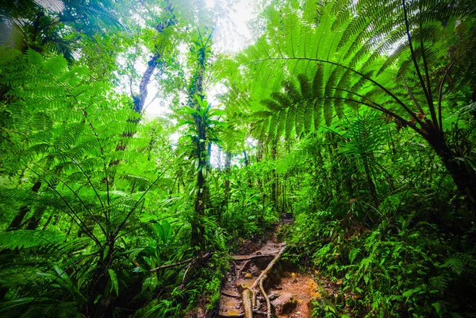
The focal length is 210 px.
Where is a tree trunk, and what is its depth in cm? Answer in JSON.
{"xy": [199, 153], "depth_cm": 446.6}
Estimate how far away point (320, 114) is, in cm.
296.1
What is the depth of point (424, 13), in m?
2.33
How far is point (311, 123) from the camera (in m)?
3.06
